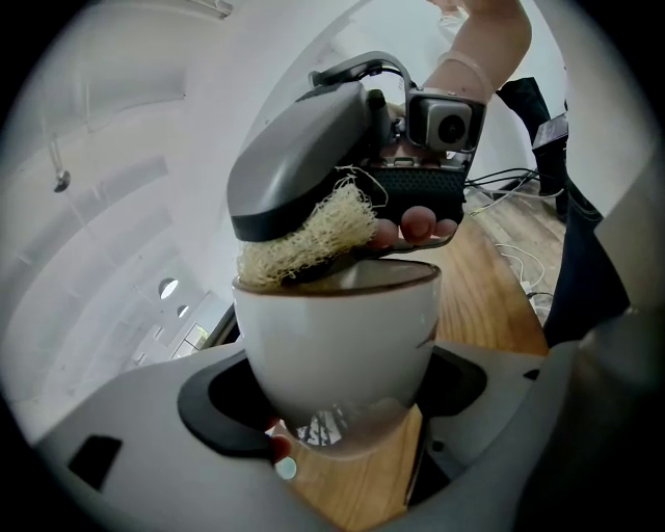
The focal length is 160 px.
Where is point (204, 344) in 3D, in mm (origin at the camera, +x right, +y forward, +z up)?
(-417, 384, -263)

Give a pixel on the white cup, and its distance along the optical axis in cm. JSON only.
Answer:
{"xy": [337, 331], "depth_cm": 4.7}

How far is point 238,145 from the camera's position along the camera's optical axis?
1531 millimetres

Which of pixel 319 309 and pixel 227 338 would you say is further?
pixel 227 338

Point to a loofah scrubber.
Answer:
(301, 242)

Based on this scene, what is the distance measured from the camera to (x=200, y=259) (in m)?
3.349

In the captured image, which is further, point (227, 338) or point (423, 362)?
point (227, 338)

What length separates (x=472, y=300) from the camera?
0.719 feet

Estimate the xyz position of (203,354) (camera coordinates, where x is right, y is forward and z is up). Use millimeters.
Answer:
(-72, 64, -51)

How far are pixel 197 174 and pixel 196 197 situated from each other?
49.6cm

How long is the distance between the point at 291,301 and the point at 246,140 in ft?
7.838

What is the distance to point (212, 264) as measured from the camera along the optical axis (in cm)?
344.6

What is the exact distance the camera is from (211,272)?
3690 millimetres

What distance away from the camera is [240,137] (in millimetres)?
1456

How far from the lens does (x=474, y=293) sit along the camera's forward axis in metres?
0.224

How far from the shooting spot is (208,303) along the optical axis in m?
4.400

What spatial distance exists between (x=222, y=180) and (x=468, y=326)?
2850mm

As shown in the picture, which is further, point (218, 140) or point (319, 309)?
point (218, 140)

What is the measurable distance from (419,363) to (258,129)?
8.198 feet
